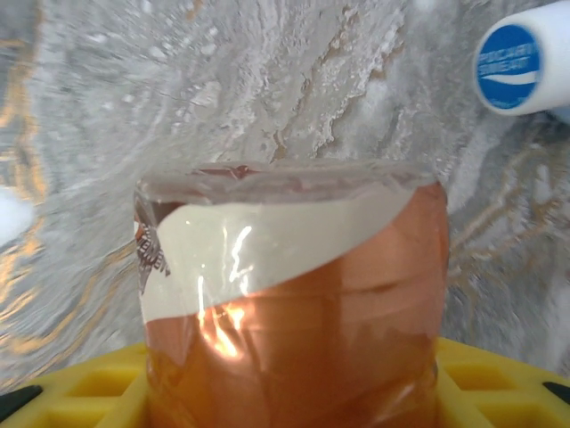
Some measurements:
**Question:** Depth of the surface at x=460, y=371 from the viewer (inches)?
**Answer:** 2.7in

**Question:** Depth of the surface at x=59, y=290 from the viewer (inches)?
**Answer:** 4.4in

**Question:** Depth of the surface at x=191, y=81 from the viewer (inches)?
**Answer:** 4.7in

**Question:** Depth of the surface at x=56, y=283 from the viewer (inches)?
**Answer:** 4.4in

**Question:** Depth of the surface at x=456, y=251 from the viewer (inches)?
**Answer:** 5.5in

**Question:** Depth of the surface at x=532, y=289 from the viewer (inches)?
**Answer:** 5.8in

